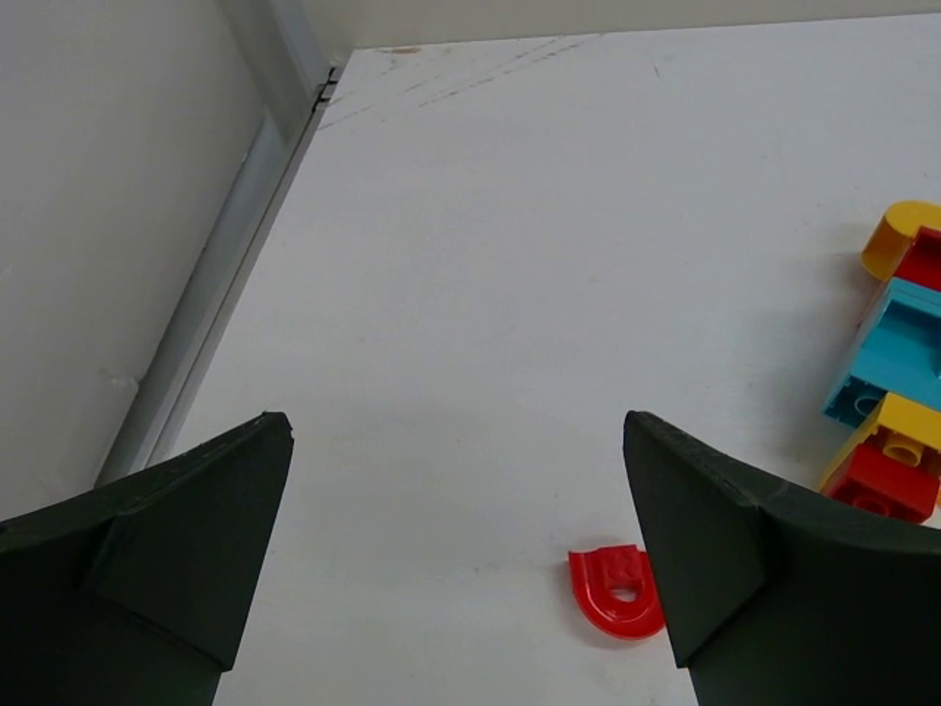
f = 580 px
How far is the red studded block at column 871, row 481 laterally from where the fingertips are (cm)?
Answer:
16.9 to the right
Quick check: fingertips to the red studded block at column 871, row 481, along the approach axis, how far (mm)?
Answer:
27
